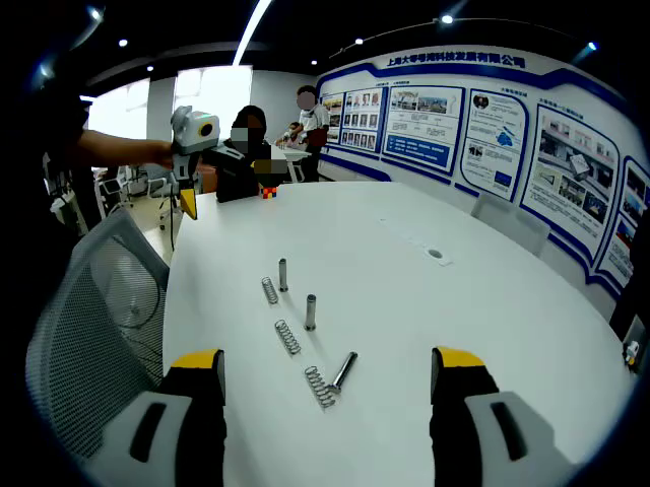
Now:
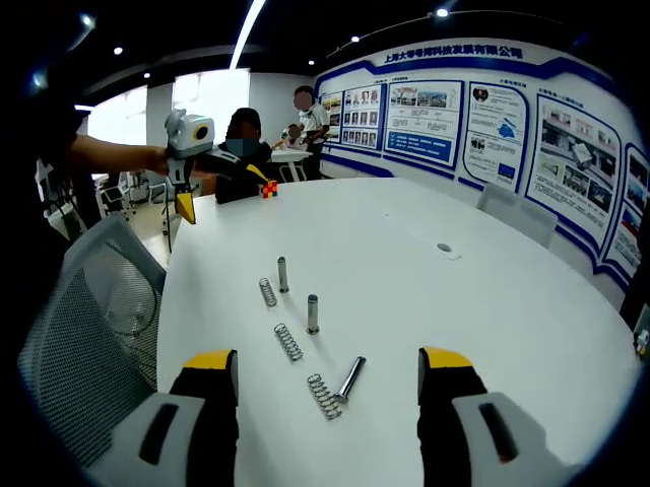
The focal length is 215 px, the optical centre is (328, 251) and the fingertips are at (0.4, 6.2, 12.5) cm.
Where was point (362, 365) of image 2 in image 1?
[354, 359]
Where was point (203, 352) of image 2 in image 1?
[191, 352]
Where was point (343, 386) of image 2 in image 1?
[337, 377]
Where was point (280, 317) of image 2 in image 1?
[281, 314]
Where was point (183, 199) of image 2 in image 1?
[186, 195]
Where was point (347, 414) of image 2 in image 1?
[340, 403]
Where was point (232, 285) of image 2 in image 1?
[234, 283]
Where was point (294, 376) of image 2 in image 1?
[292, 368]
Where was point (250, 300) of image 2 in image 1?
[251, 298]
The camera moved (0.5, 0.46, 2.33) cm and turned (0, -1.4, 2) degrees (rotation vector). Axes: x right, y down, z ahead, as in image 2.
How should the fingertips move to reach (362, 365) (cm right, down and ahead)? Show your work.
In image 1: (354, 359)
Lens distortion: too large to triangulate
Depth by eye ≈ 21.3 cm
Right of the camera ≈ 3.7 cm
Down from the camera ≈ 12.7 cm
Offset = (right, down, depth) - fingertips = (3.7, 12.7, 21.3) - (0.4, 6.2, 12.5) = (3.3, 6.5, 8.8) cm
Would closing now pinch that exact spot? no
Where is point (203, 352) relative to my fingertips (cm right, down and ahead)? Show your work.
In image 1: (191, 352)
Lens distortion: too large to triangulate
Depth by eye ≈ 20.8 cm
Right of the camera ≈ -15.2 cm
Down from the camera ≈ 12.4 cm
Offset = (right, down, depth) - fingertips = (-15.2, 12.4, 20.8) - (0.4, 6.2, 12.5) = (-15.6, 6.2, 8.3) cm
Would closing now pinch that exact spot? no
